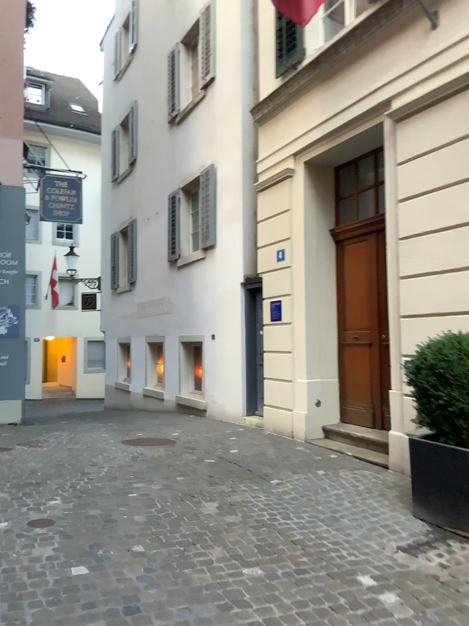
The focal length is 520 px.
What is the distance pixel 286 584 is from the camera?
283 cm

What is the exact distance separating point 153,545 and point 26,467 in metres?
2.28

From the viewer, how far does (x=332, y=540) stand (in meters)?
3.47

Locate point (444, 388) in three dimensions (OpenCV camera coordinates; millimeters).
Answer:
(1504, 588, 3707)

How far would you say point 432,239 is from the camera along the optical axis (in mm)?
4758

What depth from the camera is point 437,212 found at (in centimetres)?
470

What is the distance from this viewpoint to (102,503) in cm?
394

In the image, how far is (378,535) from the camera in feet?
11.8

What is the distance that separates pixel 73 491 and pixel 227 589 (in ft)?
6.36

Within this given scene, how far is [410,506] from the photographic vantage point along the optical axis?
4.13 meters

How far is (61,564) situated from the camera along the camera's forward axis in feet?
9.43

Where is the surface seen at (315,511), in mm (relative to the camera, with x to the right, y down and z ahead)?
(632, 1585, 4031)

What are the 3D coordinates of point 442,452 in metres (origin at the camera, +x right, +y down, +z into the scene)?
(1.47, 1.03, 3.67)

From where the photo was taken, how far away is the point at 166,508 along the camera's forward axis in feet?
12.9
